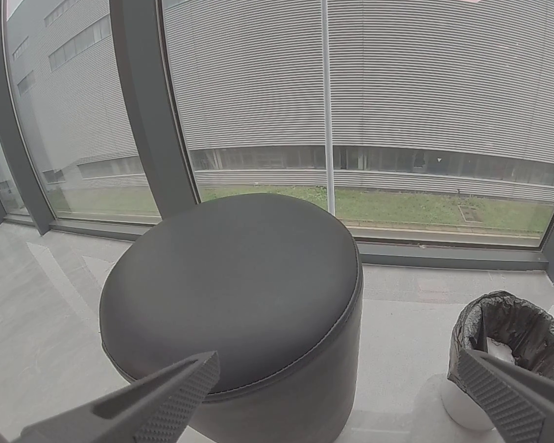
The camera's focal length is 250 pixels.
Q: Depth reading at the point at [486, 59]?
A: about 473 mm
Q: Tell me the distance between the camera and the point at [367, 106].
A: about 674 mm
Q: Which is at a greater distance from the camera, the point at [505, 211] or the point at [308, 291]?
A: the point at [505, 211]
